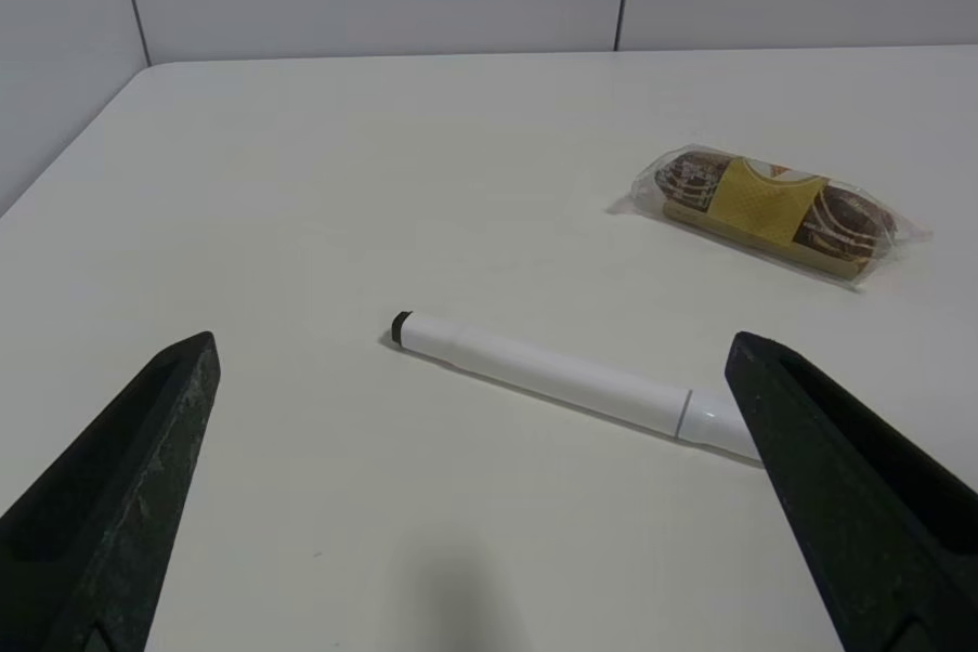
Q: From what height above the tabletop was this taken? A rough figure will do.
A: 18 cm
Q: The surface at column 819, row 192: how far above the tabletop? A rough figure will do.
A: 3 cm
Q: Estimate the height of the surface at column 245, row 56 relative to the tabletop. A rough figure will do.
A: 0 cm
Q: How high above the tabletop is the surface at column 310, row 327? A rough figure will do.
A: 0 cm
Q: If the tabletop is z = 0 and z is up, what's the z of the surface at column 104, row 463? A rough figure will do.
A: 11 cm
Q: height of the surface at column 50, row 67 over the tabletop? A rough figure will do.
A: 4 cm
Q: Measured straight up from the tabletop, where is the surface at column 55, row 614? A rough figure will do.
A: 11 cm
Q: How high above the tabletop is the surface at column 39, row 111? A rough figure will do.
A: 3 cm
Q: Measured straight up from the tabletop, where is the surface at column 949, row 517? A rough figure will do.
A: 11 cm
